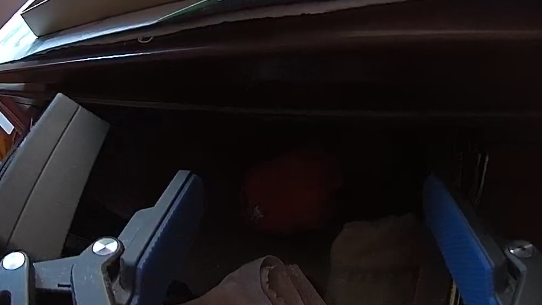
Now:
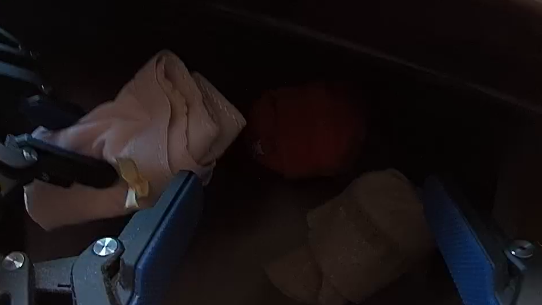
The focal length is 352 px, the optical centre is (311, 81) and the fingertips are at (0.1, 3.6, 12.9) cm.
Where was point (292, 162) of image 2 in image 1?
[280, 222]
